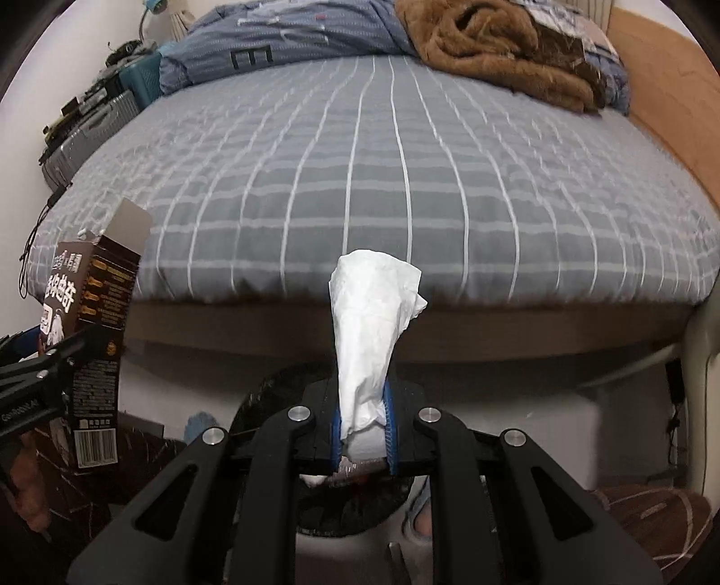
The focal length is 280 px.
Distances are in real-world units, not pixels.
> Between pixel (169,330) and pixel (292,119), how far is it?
Straight line: 38.6 cm.
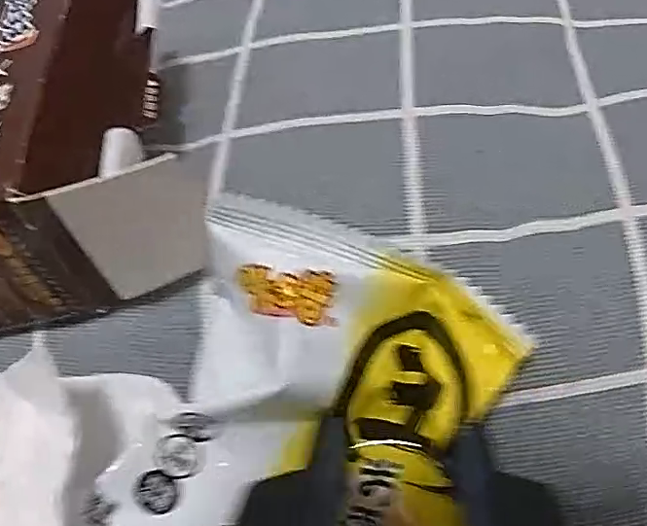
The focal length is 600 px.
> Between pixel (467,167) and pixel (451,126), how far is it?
Straight line: 1.4 cm.
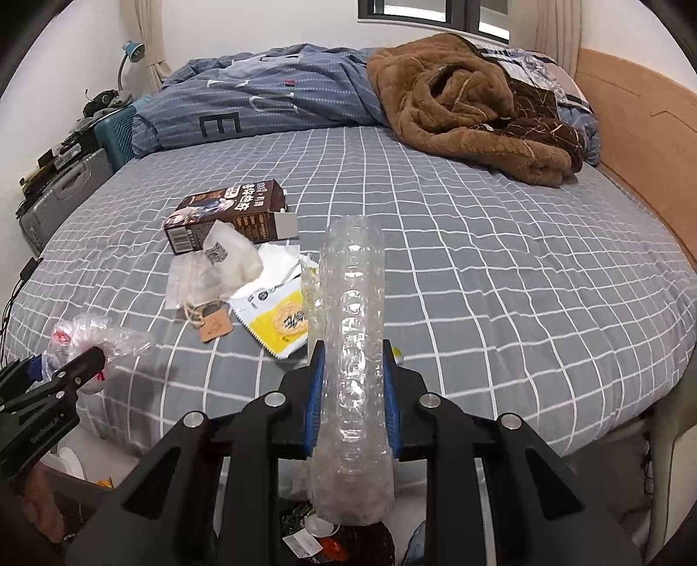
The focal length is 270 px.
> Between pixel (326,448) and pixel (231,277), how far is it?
Straight line: 21.5 cm.
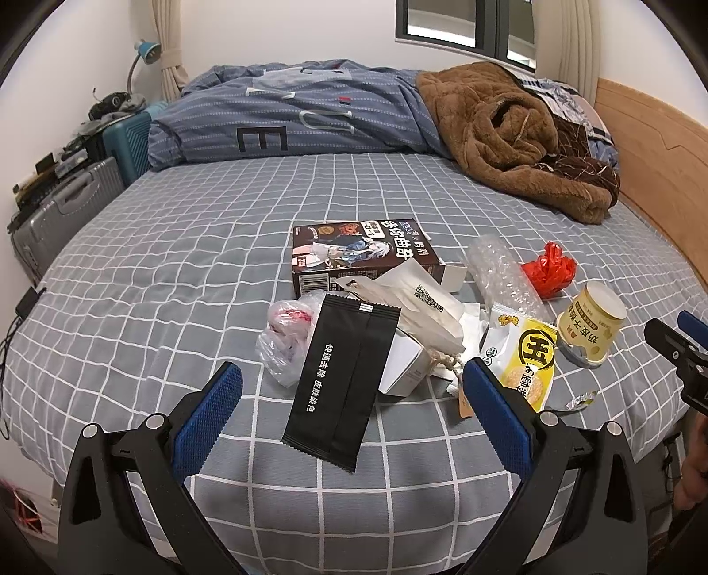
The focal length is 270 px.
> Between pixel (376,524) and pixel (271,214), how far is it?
Straight line: 44.2 cm.
